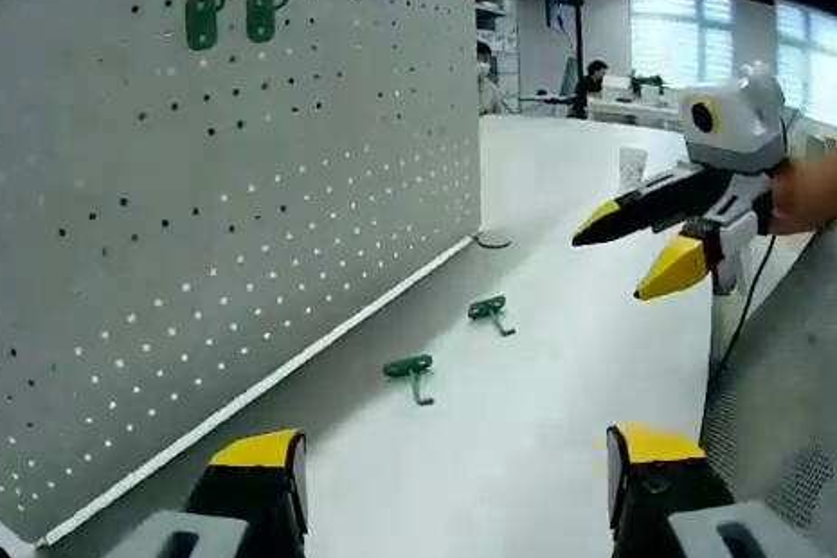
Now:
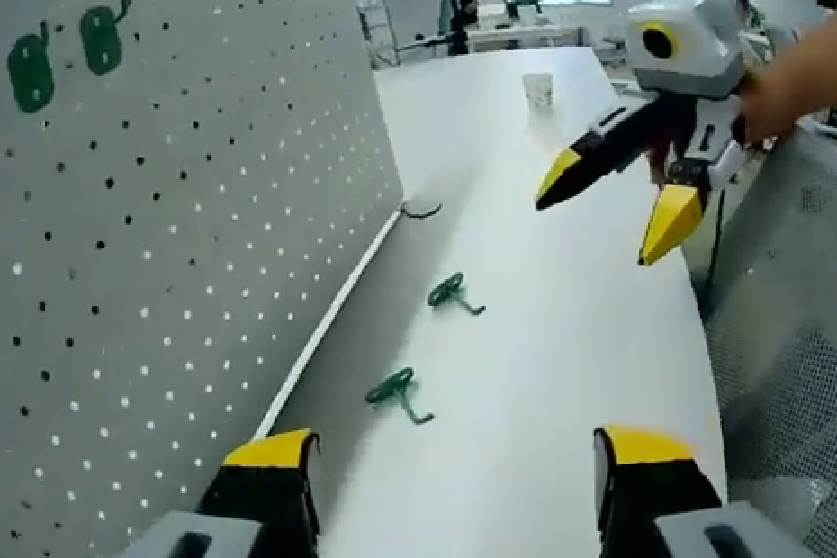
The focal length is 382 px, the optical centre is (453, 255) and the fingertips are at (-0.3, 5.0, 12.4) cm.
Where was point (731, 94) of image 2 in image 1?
[762, 172]
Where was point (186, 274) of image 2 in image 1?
[250, 226]
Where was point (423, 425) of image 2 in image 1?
[426, 407]
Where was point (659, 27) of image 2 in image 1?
[705, 103]
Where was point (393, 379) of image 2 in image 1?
[411, 360]
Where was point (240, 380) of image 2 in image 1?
[264, 331]
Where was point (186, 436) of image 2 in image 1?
[196, 354]
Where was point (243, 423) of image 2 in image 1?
[256, 366]
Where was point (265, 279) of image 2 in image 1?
[316, 259]
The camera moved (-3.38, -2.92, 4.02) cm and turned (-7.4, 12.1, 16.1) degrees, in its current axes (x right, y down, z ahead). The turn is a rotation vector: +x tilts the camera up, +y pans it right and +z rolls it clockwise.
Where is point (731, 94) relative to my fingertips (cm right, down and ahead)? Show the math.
In image 1: (762, 172)
Lens distortion: significant, but it mostly cancels in the depth
With the camera's turn undone = (762, 172) rotated by (7.4, -12.1, -16.1) degrees = (621, 67)
Parallax in x = 621 - 731 = -110 px
Pixels from centre = 621 - 453 = 168 px
Depth = (focal length * move right - pixels from centre * move ahead) / parallax = (382 * (-3.38) - 168 * 4.02) / (-110) = (-1291.16 - 675.36) / (-110) = -1966.52 / (-110) = 17.9 cm
Right of the camera ~ 17.8 cm
Down from the camera ~ -10.3 cm
Offset = (right, down, depth) - fingertips = (17.8, -10.3, 17.9) - (-0.3, 5.0, 12.4) = (18.1, -15.3, 5.5) cm
Would the fingertips close on that exact spot? no
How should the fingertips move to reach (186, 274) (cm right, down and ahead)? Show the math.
In image 1: (250, 226)
Lens distortion: too large to triangulate
Estimated depth ~ 20.8 cm
Right of the camera ~ -17.8 cm
Down from the camera ~ 1.3 cm
Offset = (right, down, depth) - fingertips = (-17.8, 1.3, 20.8) - (-0.3, 5.0, 12.4) = (-17.5, -3.7, 8.4) cm
Would the fingertips close on that exact spot? no
